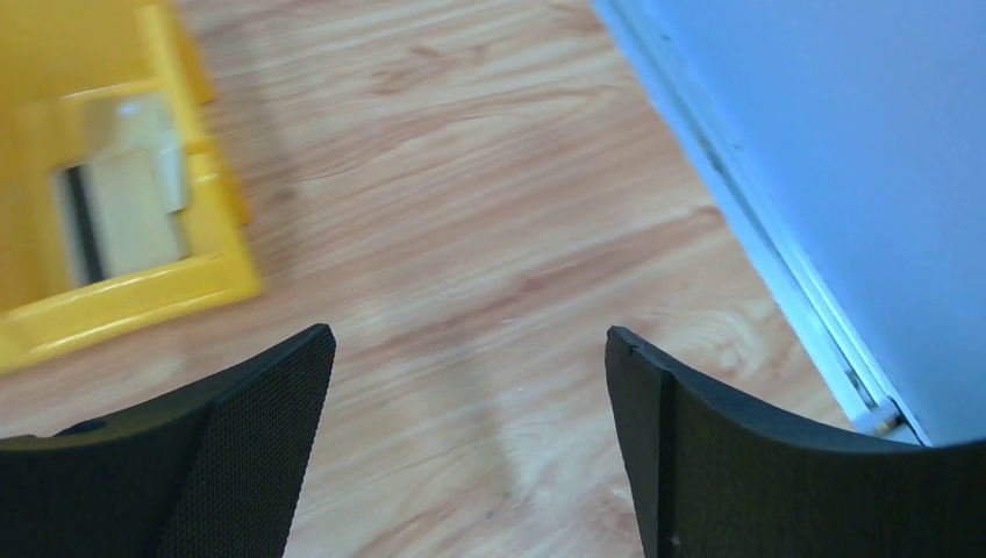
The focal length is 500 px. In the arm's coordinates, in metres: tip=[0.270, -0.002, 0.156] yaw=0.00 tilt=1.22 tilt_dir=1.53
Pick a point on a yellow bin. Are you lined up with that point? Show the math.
Yellow bin: at (87, 49)
Going straight down, the gripper lands at: (452, 397)
Gap right in the image ≈ -0.216 m
Gap up in the image ≈ 0.186 m
Image right, in the arm's axes = (cos(yaw), sin(yaw)) = (cos(0.00), sin(0.00)) = (1.000, 0.000)
Image up, in the arm's axes = (-sin(yaw), cos(yaw)) = (0.000, 1.000)
Move = gap right · image right + gap up · image up = -0.216 · (1.000, 0.000) + 0.186 · (0.000, 1.000) = (-0.216, 0.186) m
Goal = tip + move = (0.270, -0.002) + (-0.216, 0.186) = (0.054, 0.184) m
Distance to move = √((-0.216)² + 0.186²) = 0.285 m
Lined up (within 0.02 m)? 0.285 ≥ 0.02, so no
